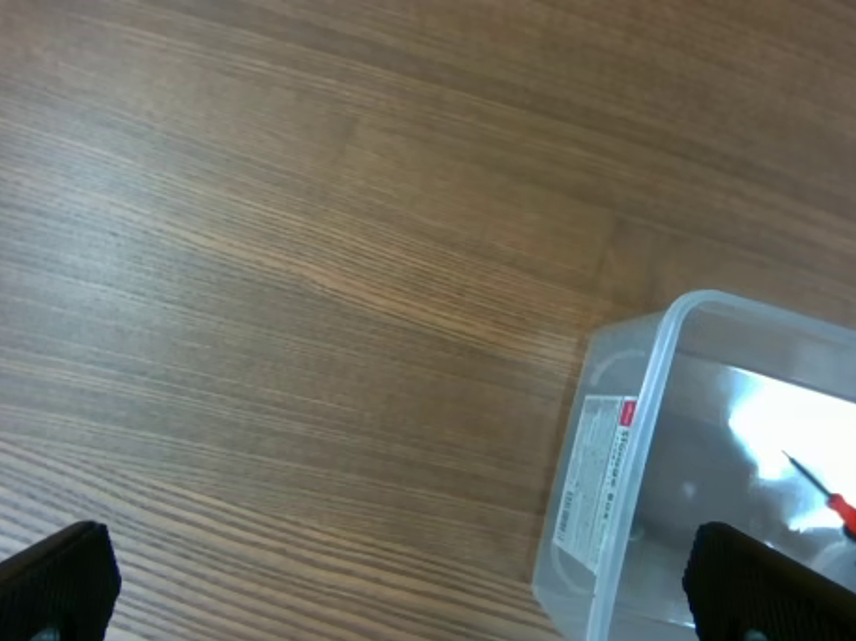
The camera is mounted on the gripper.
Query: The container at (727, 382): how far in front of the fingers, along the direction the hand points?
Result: About 9.7 inches.
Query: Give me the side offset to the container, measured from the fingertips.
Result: Right by 7.7 inches.
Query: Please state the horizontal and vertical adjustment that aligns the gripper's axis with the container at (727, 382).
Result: Right by 7.7 inches, then down by 4.4 inches.
